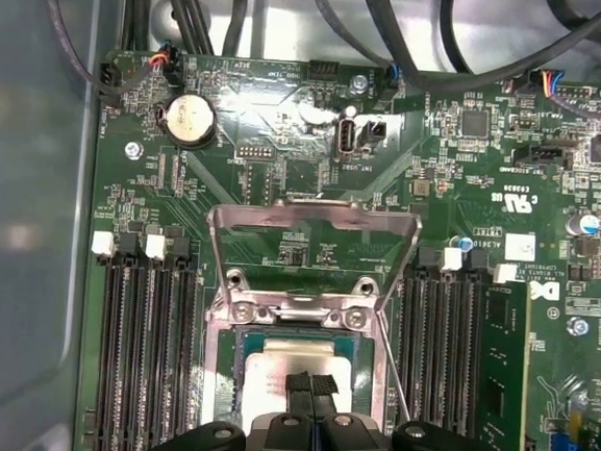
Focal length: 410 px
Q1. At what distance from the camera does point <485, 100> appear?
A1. Approx. 185 mm.

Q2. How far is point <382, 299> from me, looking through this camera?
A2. Approx. 174 mm.

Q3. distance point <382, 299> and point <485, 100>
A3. Approx. 99 mm.

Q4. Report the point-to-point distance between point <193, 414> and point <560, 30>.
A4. Approx. 246 mm.

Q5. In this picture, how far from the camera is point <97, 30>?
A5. Approx. 172 mm.

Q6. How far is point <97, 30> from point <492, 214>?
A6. Approx. 187 mm.

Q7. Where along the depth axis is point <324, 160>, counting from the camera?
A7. Approx. 180 mm.

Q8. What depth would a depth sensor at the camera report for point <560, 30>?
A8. Approx. 203 mm.

